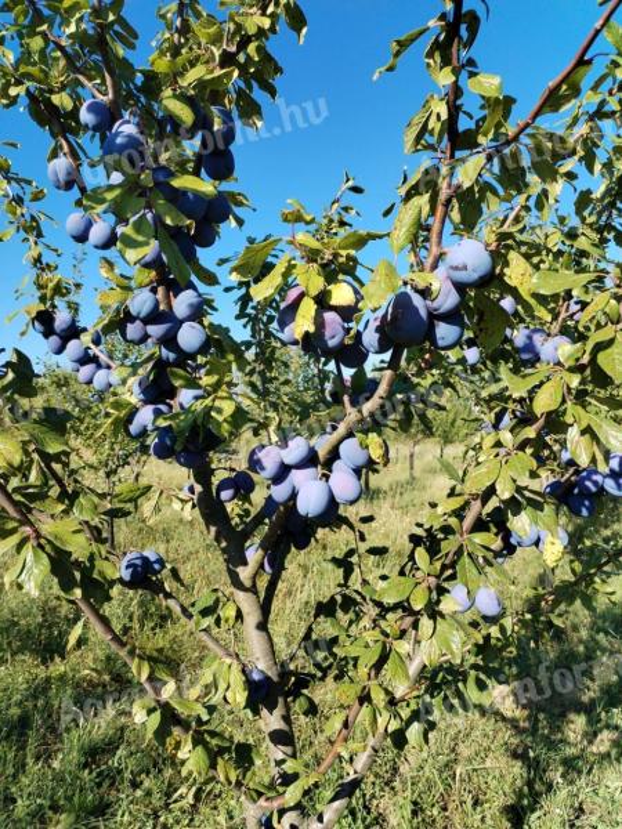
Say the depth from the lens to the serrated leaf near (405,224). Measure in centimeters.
57.9 cm
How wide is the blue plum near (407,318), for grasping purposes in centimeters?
4.7 cm
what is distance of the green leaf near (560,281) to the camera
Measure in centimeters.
58.1 cm
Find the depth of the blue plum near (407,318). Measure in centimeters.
59.2 cm
